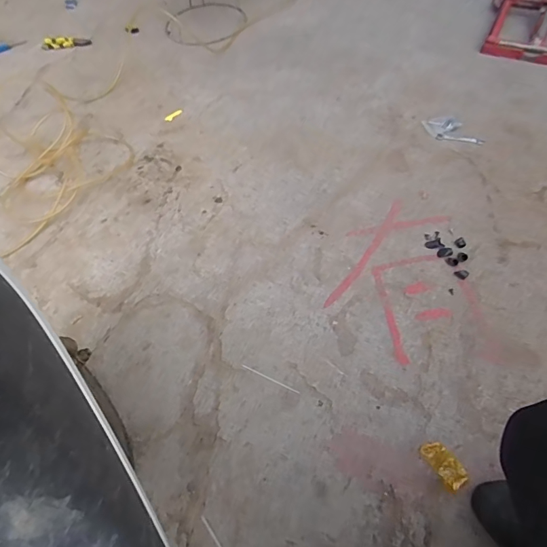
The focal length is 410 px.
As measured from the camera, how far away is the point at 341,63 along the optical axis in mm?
1308

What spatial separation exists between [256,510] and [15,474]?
508 millimetres

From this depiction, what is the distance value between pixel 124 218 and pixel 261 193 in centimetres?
35.2

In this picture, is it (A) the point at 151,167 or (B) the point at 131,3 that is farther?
(B) the point at 131,3

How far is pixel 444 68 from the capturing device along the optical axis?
1237 mm

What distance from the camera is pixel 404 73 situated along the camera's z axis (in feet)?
4.09

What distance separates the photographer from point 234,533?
64.3cm

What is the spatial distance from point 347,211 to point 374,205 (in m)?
0.07

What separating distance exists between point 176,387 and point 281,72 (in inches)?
40.47

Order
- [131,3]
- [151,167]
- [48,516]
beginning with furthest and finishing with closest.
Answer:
[131,3] > [151,167] > [48,516]

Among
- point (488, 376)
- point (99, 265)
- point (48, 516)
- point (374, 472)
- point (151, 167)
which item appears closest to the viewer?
point (48, 516)

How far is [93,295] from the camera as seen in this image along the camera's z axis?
3.005ft

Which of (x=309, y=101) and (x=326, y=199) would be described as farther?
(x=309, y=101)

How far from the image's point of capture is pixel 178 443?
28.59 inches

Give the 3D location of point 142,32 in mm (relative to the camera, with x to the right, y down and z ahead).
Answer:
(-494, -905, 1539)

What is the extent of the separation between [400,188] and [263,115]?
45.9cm

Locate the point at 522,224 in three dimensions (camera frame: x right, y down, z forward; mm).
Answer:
(559, -111, 919)

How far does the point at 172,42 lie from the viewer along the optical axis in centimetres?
144.6

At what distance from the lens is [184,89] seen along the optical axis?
130.3 centimetres

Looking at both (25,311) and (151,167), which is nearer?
(25,311)

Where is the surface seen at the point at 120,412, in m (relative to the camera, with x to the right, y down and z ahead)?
(-0.286, 0.261, 0.764)

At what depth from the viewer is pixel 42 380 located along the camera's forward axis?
264 millimetres

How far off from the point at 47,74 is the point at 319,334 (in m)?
1.27
